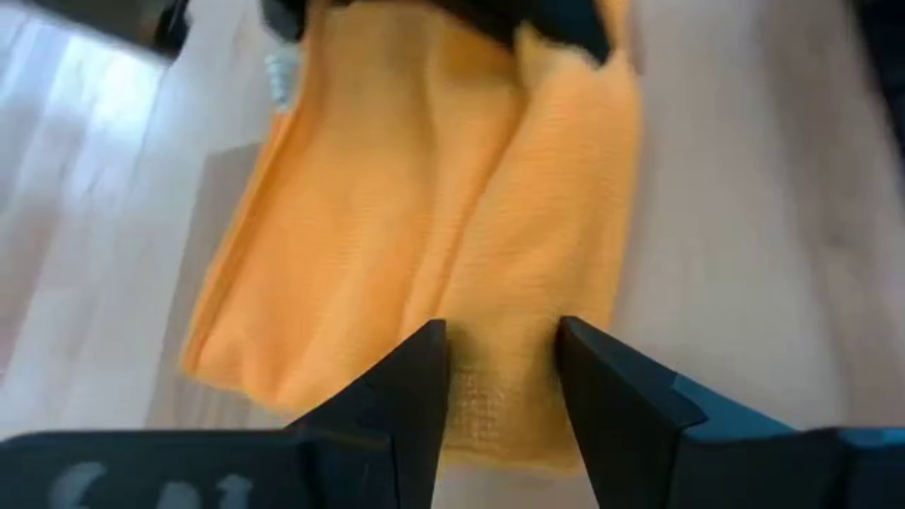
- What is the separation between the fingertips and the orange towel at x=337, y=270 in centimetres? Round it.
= 6
